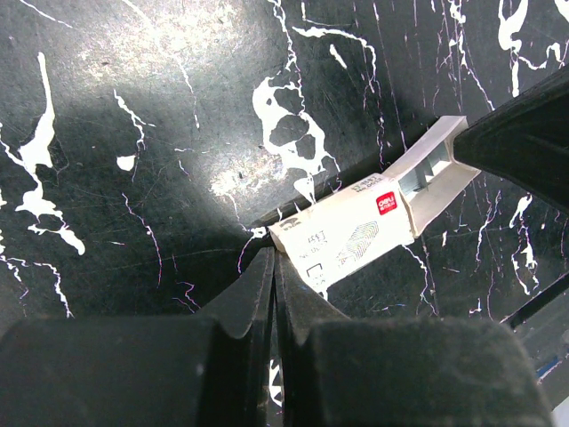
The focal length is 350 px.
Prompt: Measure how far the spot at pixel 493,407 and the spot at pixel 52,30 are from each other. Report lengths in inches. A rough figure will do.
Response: 5 inches

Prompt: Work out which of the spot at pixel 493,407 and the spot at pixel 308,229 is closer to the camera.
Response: the spot at pixel 493,407

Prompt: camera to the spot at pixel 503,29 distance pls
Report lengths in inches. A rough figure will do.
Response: 7 inches

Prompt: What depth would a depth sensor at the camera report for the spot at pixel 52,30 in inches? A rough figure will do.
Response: 4 inches

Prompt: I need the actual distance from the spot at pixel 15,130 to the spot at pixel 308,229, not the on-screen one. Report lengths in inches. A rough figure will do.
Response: 4 inches

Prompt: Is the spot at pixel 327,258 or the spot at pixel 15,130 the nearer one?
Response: the spot at pixel 15,130

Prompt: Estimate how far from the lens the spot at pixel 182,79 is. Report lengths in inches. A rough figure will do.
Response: 5 inches

